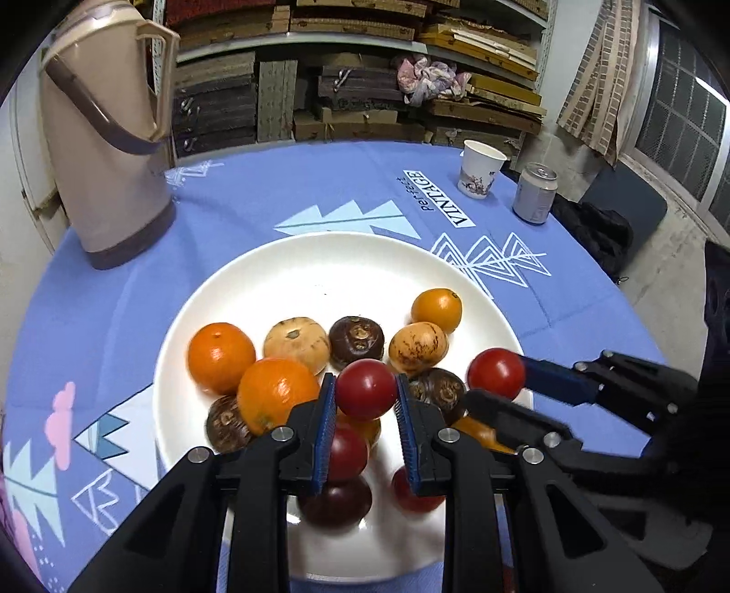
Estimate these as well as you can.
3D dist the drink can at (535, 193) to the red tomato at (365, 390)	0.41 m
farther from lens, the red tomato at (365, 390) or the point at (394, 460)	The point at (394, 460)
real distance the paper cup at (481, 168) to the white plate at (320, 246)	0.30 m
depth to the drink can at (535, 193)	0.34 m
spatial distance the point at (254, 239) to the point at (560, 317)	0.36 m
